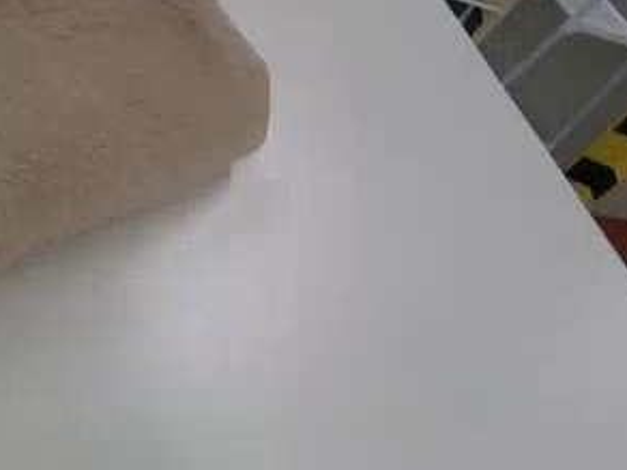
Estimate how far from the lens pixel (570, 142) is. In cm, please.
Approximately 239.7cm.
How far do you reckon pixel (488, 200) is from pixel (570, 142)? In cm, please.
Approximately 200.3cm.
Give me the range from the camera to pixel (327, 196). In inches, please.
Approximately 16.3in.
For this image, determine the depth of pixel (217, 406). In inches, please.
Approximately 11.9in.
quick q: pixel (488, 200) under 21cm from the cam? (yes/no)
No.
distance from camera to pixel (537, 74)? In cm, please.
Approximately 241.2cm.
